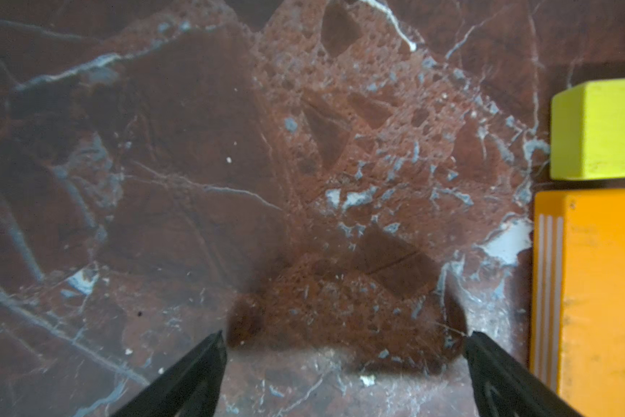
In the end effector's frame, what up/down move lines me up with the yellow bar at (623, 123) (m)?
0.076 metres up
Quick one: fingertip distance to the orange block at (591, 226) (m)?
0.094 metres
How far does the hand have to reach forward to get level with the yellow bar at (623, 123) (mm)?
17 millimetres
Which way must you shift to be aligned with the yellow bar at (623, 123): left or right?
right
